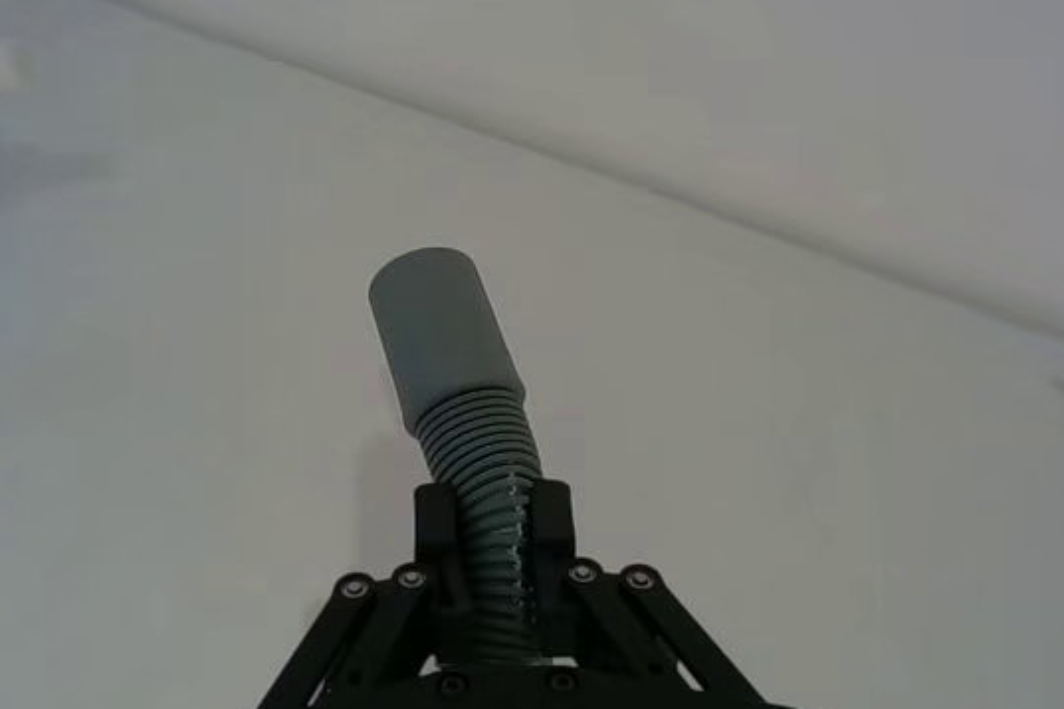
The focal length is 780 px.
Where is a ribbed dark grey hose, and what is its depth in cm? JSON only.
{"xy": [464, 397], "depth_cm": 17.4}
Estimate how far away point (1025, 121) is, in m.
0.273
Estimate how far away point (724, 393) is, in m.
0.312
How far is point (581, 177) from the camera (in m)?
0.397
